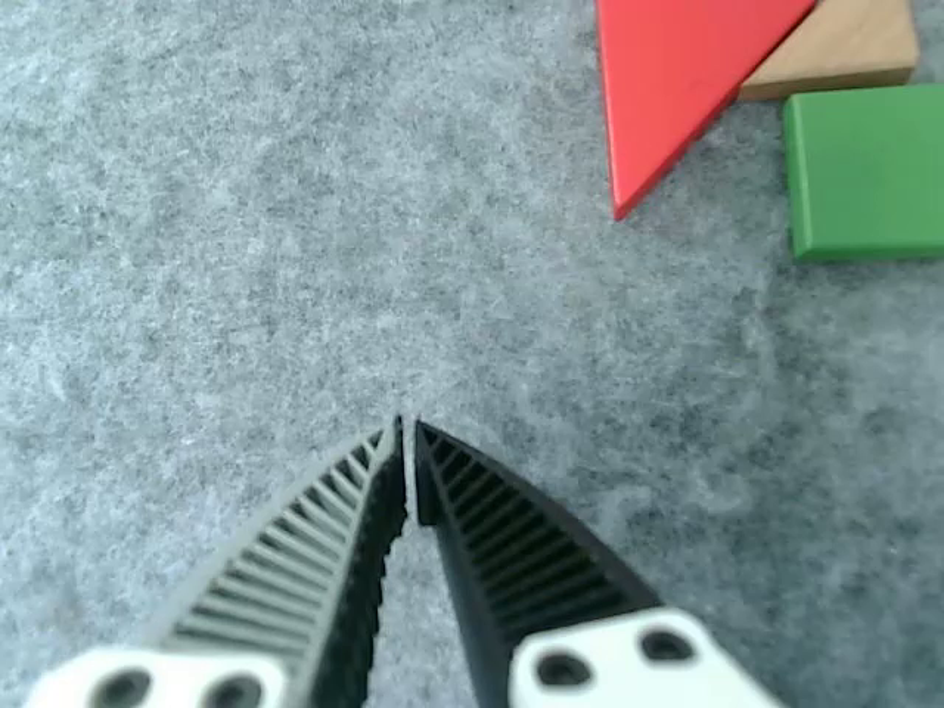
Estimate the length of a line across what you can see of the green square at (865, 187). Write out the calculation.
True size ≈ 3.3 cm
Edges: (863, 90), (867, 256)
Apparent size = √((867 - 863)² + (256 - 90)²) = 166 px
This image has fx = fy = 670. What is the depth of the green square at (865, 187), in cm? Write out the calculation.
Distance = focal length · true size / apparent size = 670 · 3.3 / 166 = 13.3 cm
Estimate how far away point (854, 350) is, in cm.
13.6
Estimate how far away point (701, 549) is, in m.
0.136
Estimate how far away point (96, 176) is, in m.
0.170
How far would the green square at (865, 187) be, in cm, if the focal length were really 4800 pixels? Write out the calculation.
Distance = focal length · true size / apparent size = 4800 · 3.3 / 166 = 95.4 cm
